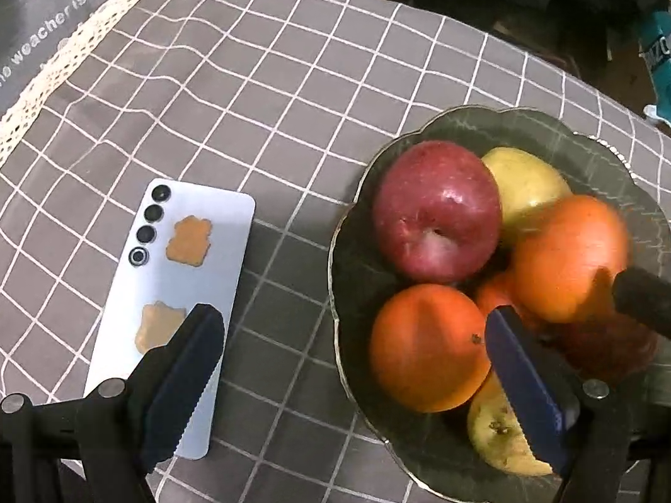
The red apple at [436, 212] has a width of 2.5 inches.
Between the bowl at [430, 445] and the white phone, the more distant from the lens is the white phone.
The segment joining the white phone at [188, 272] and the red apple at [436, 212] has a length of 5.5 inches.
